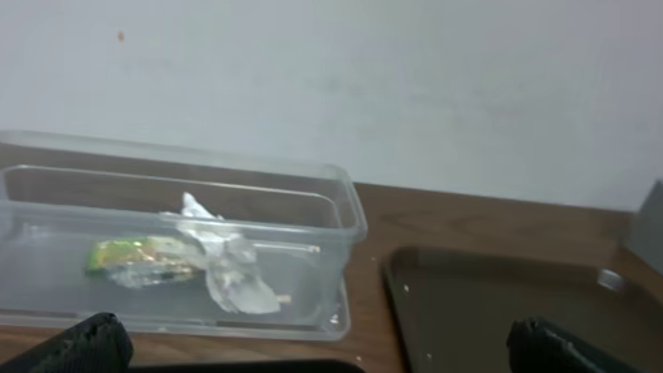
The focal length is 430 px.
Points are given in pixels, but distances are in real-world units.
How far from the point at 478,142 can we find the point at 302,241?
43.6 cm

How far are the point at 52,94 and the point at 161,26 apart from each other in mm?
178

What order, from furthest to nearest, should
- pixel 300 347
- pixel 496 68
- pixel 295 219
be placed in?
pixel 496 68 → pixel 295 219 → pixel 300 347

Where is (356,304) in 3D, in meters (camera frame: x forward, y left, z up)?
(0.395, -0.023, -0.110)

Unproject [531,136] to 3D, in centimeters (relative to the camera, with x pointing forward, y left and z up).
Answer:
(65.5, -30.5, 7.7)

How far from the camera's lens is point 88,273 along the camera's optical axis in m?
0.31

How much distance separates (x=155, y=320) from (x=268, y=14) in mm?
396

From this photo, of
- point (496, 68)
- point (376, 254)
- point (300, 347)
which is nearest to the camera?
point (300, 347)

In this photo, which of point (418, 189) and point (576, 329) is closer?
point (576, 329)

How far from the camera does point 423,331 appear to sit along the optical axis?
0.38m

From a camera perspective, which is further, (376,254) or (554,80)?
(554,80)

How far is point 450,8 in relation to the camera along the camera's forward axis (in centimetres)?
56.5

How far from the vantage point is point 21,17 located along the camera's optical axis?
51.2 centimetres

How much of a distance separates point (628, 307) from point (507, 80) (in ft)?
1.08

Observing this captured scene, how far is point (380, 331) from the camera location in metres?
0.37

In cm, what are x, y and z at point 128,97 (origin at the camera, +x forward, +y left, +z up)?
(56.8, 27.7, 12.2)

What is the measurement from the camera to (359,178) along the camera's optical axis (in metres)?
0.66

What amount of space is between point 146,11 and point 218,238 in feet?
1.23

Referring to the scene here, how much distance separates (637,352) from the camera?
394mm

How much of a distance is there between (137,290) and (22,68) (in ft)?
1.30

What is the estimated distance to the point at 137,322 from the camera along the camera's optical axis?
32.4 cm

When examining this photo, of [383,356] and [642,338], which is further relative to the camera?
[642,338]

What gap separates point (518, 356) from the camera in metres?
0.09
